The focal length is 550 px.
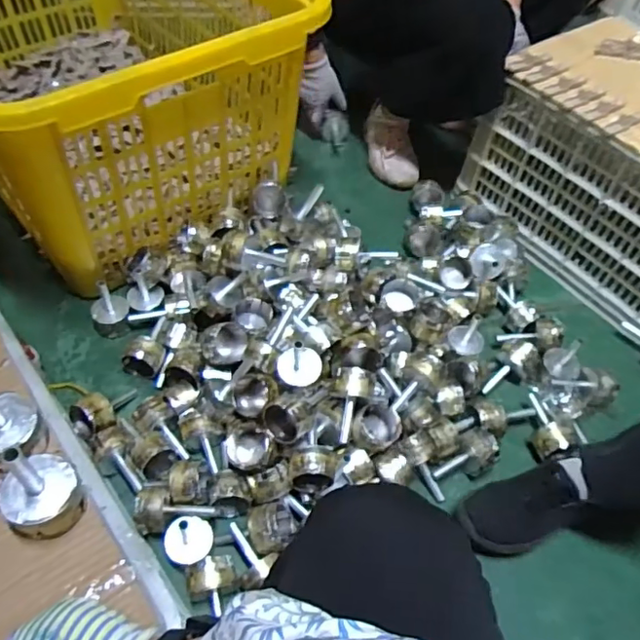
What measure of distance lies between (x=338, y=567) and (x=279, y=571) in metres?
0.047

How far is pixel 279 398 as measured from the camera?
0.770 m

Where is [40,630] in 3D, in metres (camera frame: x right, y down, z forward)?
(-0.197, 0.219, 0.366)

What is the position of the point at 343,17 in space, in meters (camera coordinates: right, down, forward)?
(0.044, -0.597, 1.157)

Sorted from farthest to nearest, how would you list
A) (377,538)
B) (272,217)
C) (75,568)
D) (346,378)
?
(272,217)
(346,378)
(75,568)
(377,538)

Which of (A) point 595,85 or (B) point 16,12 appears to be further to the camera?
(B) point 16,12

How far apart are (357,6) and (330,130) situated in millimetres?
256

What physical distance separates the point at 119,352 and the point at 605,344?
88.6 cm

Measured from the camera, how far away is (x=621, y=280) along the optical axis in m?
1.015

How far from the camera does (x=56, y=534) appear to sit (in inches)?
17.92

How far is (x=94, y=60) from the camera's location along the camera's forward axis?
1.326 metres

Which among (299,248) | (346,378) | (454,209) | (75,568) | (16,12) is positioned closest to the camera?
(75,568)

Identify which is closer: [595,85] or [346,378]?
[346,378]

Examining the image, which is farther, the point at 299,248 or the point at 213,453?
the point at 299,248

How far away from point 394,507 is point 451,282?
703 millimetres

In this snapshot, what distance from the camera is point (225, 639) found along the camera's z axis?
31.5 cm

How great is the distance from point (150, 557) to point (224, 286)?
0.509 metres

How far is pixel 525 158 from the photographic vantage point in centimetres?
107.0

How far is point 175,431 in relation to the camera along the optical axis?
81.9 centimetres

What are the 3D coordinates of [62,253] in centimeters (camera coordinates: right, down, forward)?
(-41.6, -10.4, 89.1)

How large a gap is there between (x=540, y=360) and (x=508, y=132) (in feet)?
1.414

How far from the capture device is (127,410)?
0.870 m

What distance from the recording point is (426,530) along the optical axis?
37.9 centimetres
